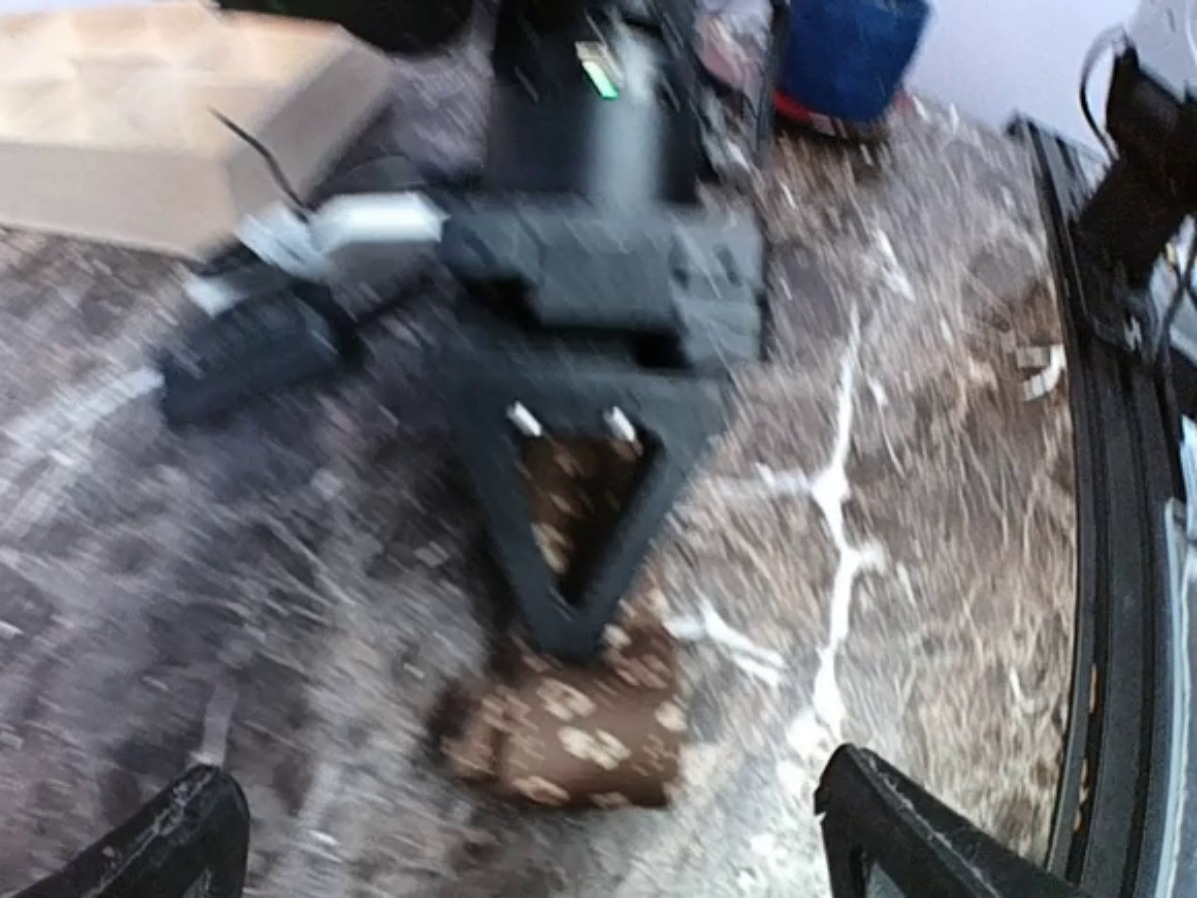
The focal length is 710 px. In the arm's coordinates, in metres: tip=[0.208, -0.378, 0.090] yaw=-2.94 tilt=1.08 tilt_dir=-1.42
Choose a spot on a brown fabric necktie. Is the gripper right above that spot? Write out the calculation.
Brown fabric necktie: at (562, 733)
Going straight down, the gripper lands at: (505, 846)
Offset right in the image ≈ 0.011 m
Offset up in the image ≈ 0.023 m
Image right, in the arm's axes = (cos(yaw), sin(yaw)) = (cos(-2.94), sin(-2.94)) = (-0.980, -0.200)
Image up, in the arm's axes = (-sin(yaw), cos(yaw)) = (0.200, -0.980)
Move = offset right * image right + offset up * image up = 0.011 * (-0.980, -0.200) + 0.023 * (0.200, -0.980) = (-0.006, -0.025) m
New position = tip + move = (0.208, -0.378) + (-0.006, -0.025) = (0.202, -0.403) m
Length of the move = sqrt((-0.006)^2 + (-0.025)^2) = 0.026 m
Lined up (within 0.02 m)? 0.026 >= 0.02, so no
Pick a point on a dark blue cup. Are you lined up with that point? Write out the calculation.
Dark blue cup: at (855, 21)
Going straight down, the gripper lands at: (505, 846)
Offset right in the image ≈ 0.182 m
Offset up in the image ≈ 0.351 m
Image right, in the arm's axes = (cos(yaw), sin(yaw)) = (cos(-2.94), sin(-2.94)) = (-0.980, -0.200)
Image up, in the arm's axes = (-sin(yaw), cos(yaw)) = (0.200, -0.980)
Move = offset right * image right + offset up * image up = 0.182 * (-0.980, -0.200) + 0.351 * (0.200, -0.980) = (-0.108, -0.380) m
New position = tip + move = (0.208, -0.378) + (-0.108, -0.380) = (0.100, -0.758) m
Length of the move = sqrt((-0.108)^2 + (-0.380)^2) = 0.395 m
Lined up (within 0.02 m)? 0.395 >= 0.02, so no
